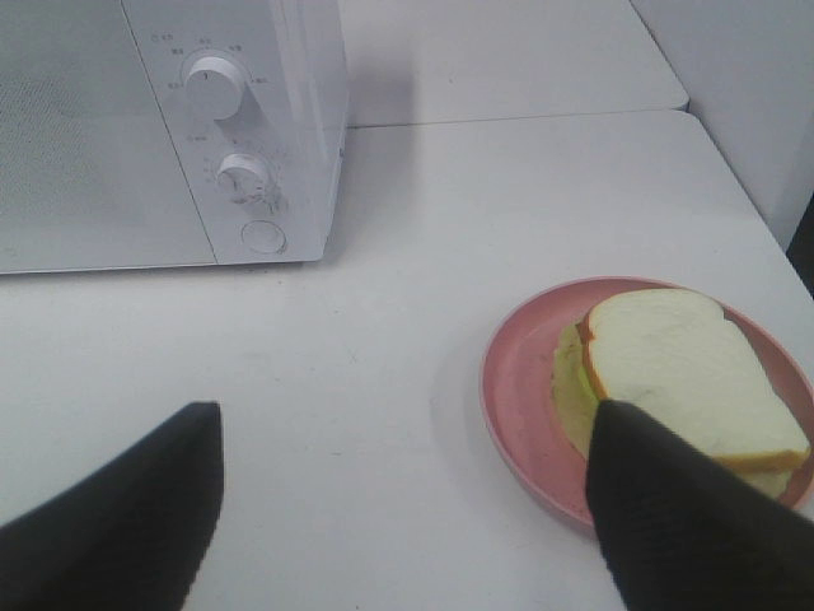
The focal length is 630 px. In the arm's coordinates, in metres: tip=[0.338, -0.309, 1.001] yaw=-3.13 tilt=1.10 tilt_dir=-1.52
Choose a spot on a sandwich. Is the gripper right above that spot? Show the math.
Sandwich: pixel (673, 369)
Spot straight below the gripper: below the picture
Gap right in the picture ≈ 0.154 m
Gap up in the picture ≈ 0.165 m
Picture right, in the arm's axes = (cos(yaw), sin(yaw)) = (cos(-3.13), sin(-3.13)) = (-1.000, -0.012)
Picture up, in the arm's axes = (-sin(yaw), cos(yaw)) = (0.012, -1.000)
Move = gap right × picture right + gap up × picture up = 0.154 × (-1.000, -0.012) + 0.165 × (0.012, -1.000) = (-0.152, -0.167) m
Target = tip + move = (0.338, -0.309) + (-0.152, -0.167) = (0.186, -0.476) m
Length of the move = √((-0.152)² + (-0.167)²) = 0.226 m
Lined up (within 0.02 m)? 0.226 ≥ 0.02, so no
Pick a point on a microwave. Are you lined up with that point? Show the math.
Microwave: pixel (167, 140)
Spot straight below the gripper: below the picture
Gap right in the picture ≈ -0.180 m
Gap up in the picture ≈ 0.333 m
Picture right, in the arm's axes = (cos(yaw), sin(yaw)) = (cos(-3.13), sin(-3.13)) = (-1.000, -0.012)
Picture up, in the arm's axes = (-sin(yaw), cos(yaw)) = (0.012, -1.000)
Move = gap right × picture right + gap up × picture up = -0.180 × (-1.000, -0.012) + 0.333 × (0.012, -1.000) = (0.184, -0.331) m
Target = tip + move = (0.338, -0.309) + (0.184, -0.331) = (0.522, -0.640) m
Length of the move = √(0.184² + (-0.331)²) = 0.379 m
Lined up (within 0.02 m)? 0.379 ≥ 0.02, so no
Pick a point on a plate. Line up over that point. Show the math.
Plate: pixel (522, 382)
Spot straight below the gripper: below the picture
Gap right in the picture ≈ 0.068 m
Gap up in the picture ≈ 0.190 m
Picture right, in the arm's axes = (cos(yaw), sin(yaw)) = (cos(-3.13), sin(-3.13)) = (-1.000, -0.012)
Picture up, in the arm's axes = (-sin(yaw), cos(yaw)) = (0.012, -1.000)
Move = gap right × picture right + gap up × picture up = 0.068 × (-1.000, -0.012) + 0.190 × (0.012, -1.000) = (-0.066, -0.191) m
Target = tip + move = (0.338, -0.309) + (-0.066, -0.191) = (0.272, -0.500) m
Length of the move = √((-0.066)² + (-0.191)²) = 0.202 m
Lined up before the move (within 0.02 m)? 0.202 ≥ 0.02, so no
